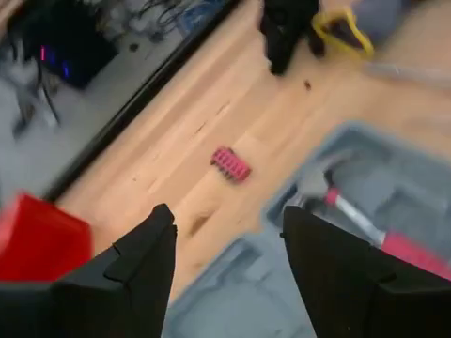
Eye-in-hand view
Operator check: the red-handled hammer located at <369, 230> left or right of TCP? right
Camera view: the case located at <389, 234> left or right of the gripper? right
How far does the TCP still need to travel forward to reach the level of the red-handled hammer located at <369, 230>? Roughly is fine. about 0.10 meters
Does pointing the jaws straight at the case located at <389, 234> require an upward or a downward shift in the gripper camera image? down
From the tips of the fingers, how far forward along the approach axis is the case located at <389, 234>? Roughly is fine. about 0.09 meters
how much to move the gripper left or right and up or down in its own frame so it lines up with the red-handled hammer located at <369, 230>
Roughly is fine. 0.11 meters to the right; 0.06 meters down
